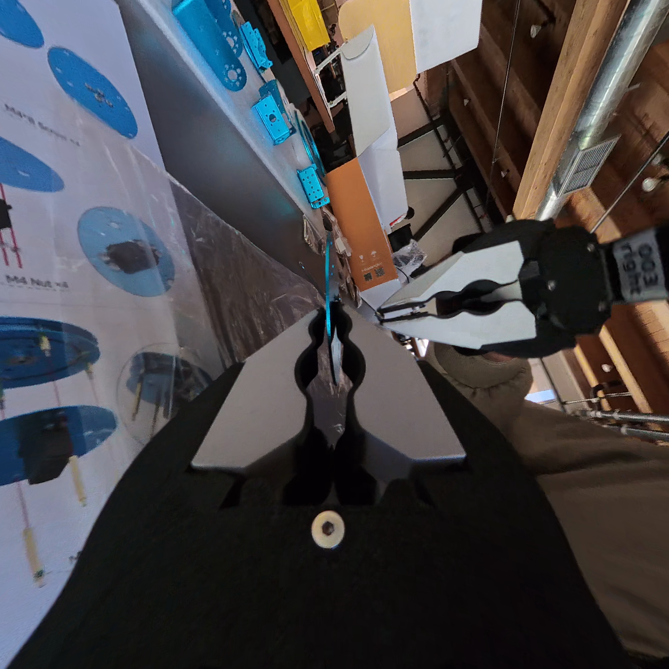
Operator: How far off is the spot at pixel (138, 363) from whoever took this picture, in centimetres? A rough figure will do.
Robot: about 11 centimetres
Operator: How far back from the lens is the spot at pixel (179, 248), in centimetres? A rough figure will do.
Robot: about 15 centimetres
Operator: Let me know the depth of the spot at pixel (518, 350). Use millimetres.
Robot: about 180 millimetres
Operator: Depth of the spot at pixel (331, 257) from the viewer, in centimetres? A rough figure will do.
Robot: about 41 centimetres
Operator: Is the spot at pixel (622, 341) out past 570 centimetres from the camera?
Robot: nope
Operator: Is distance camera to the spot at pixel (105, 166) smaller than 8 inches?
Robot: yep
